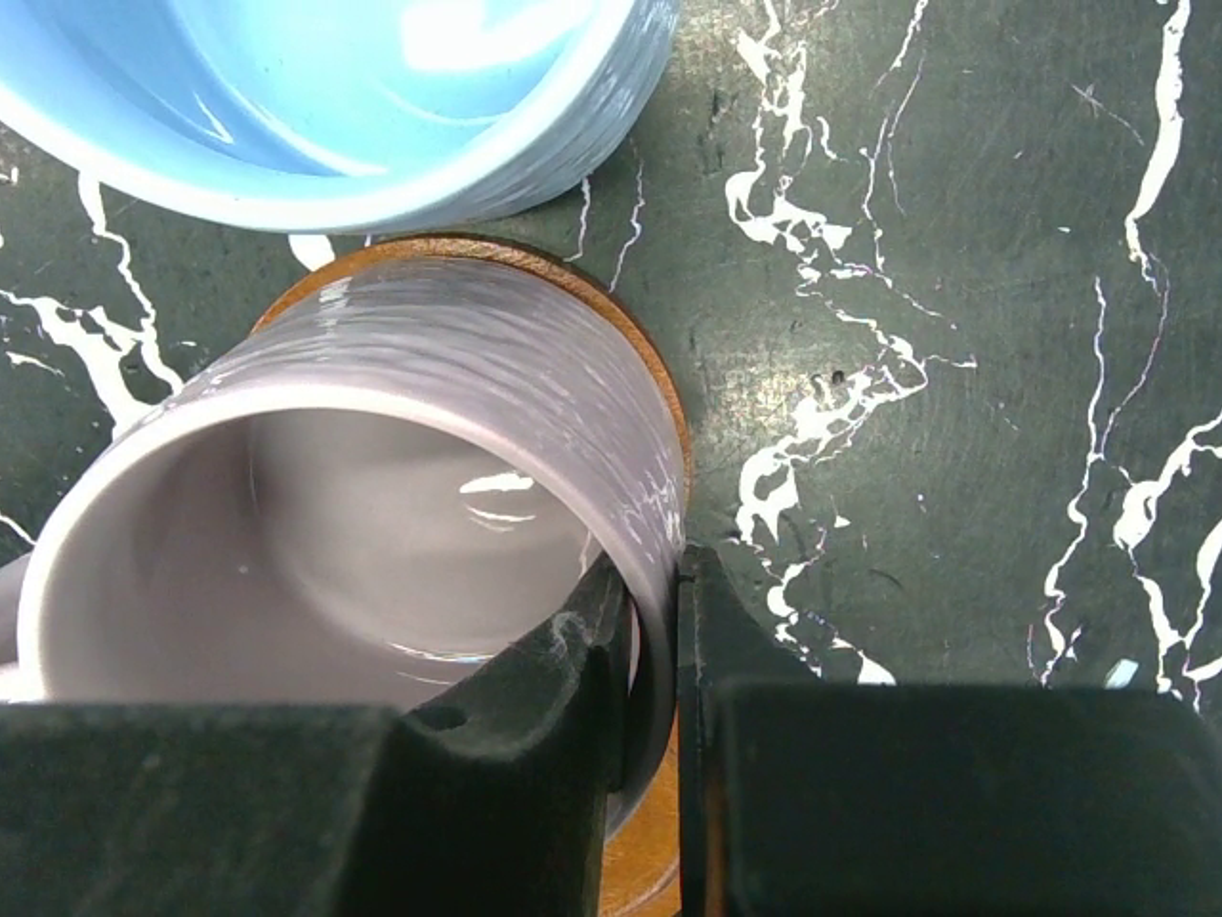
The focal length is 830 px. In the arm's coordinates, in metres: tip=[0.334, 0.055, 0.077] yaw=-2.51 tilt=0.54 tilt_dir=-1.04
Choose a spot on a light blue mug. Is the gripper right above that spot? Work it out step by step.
Light blue mug: pixel (285, 115)
Spot straight below the gripper: (649, 450)
Gap right in the image: about -0.073 m
Gap up in the image: about 0.078 m
Image right, in the arm's axes = (cos(yaw), sin(yaw)) = (cos(-2.51), sin(-2.51)) = (-0.807, -0.590)
Image up, in the arm's axes = (-sin(yaw), cos(yaw)) = (0.590, -0.807)
Move = gap right * image right + gap up * image up = -0.073 * (-0.807, -0.590) + 0.078 * (0.590, -0.807) = (0.105, -0.020) m
New position = tip + move = (0.334, 0.055) + (0.105, -0.020) = (0.439, 0.035) m
Distance to move = sqrt(0.105^2 + (-0.020)^2) = 0.107 m
Lined up (within 0.02 m)? 0.107 >= 0.02, so no
